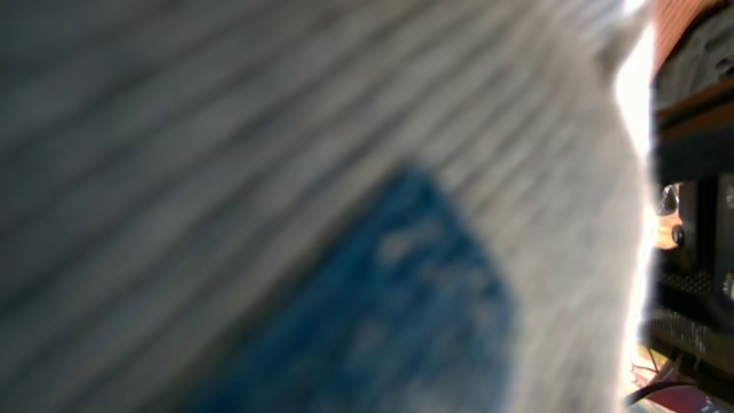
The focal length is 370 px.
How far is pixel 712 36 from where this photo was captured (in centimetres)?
29.0
